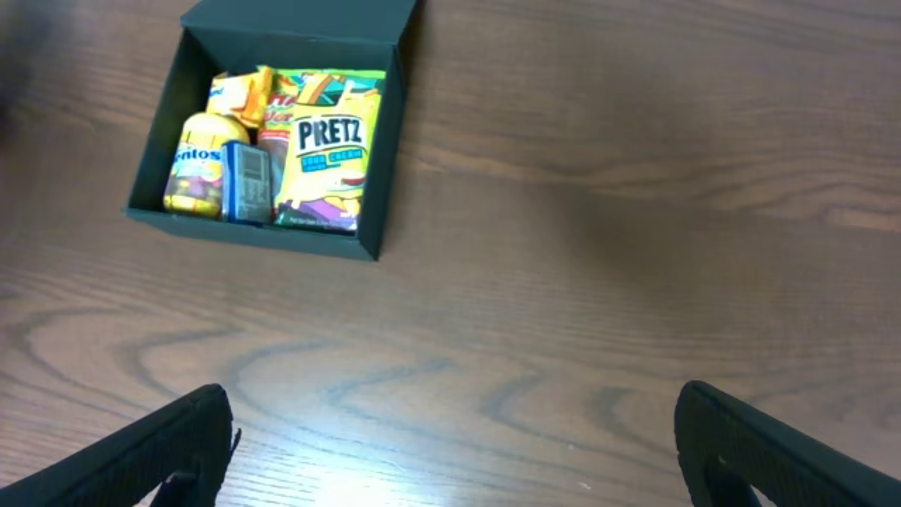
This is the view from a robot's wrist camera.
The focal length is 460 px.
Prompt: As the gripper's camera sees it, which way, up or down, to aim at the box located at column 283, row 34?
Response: up

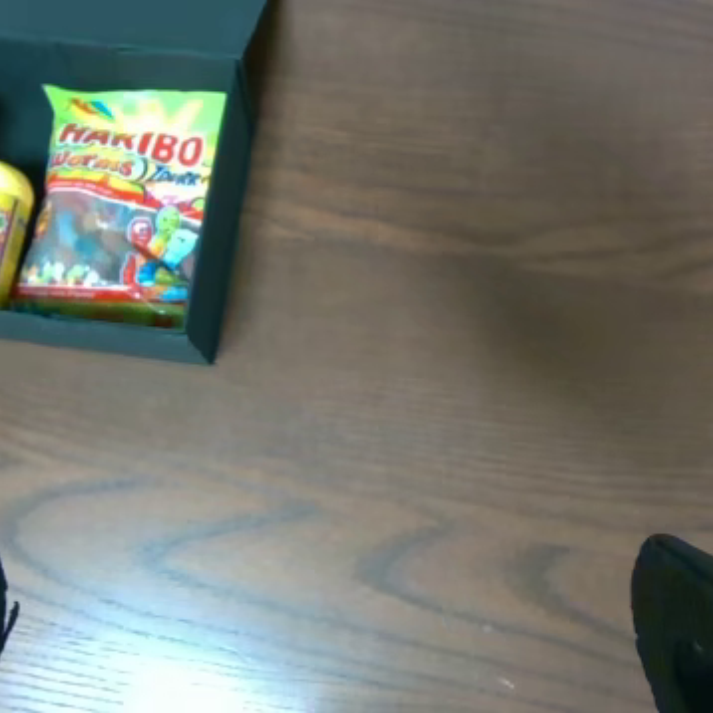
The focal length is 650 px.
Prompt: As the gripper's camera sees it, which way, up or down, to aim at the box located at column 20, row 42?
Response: up

